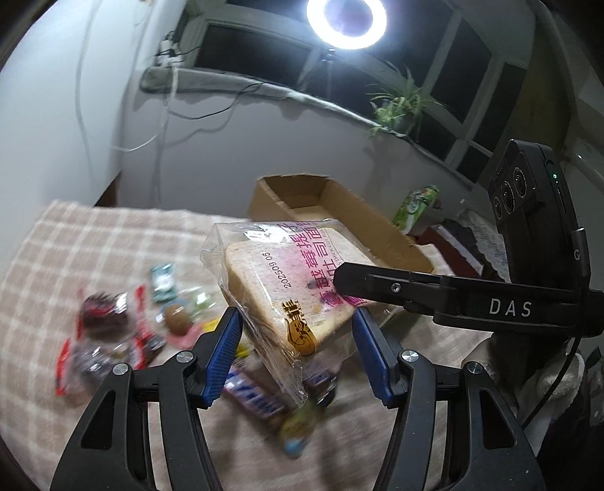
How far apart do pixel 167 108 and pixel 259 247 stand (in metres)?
0.632

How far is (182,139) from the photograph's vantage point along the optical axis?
556mm

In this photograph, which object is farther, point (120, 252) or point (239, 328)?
point (120, 252)

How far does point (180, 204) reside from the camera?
0.687 meters

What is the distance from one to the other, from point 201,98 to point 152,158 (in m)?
0.232

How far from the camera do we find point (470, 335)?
12.16 inches

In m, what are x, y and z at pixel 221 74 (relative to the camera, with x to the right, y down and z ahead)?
(-0.205, -0.477, 0.466)

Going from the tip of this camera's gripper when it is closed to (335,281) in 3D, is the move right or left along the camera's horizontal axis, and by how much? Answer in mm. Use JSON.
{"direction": "right", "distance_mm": 21}

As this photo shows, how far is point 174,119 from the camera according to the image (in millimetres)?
508

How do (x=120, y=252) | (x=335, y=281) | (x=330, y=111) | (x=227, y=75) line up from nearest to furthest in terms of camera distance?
(x=335, y=281) → (x=120, y=252) → (x=227, y=75) → (x=330, y=111)

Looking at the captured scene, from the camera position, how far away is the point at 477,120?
1436 millimetres

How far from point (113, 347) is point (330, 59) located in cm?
85.6

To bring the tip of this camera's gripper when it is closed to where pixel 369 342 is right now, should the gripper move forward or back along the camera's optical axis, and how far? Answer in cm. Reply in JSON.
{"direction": "back", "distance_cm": 4.7}

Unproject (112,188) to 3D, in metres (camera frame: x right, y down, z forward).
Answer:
(-0.595, -0.202, 0.552)

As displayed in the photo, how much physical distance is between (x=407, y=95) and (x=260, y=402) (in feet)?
3.151

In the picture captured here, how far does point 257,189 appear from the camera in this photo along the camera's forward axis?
317mm

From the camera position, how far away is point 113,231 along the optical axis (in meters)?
0.224

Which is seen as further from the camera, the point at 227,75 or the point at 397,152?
the point at 397,152

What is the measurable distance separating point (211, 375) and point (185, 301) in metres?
0.156

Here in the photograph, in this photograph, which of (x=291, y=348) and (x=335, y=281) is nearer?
(x=291, y=348)

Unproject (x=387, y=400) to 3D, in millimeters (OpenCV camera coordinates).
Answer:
(28, 47, 59)

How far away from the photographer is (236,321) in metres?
0.100

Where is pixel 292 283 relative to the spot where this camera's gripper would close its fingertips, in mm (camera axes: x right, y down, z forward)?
(-2, -19, -19)

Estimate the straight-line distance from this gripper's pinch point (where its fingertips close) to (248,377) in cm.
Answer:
7.7

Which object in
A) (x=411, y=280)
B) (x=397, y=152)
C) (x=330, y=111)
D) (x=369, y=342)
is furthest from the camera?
(x=397, y=152)

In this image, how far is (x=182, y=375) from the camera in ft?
0.203

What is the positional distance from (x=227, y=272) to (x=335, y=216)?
0.339m
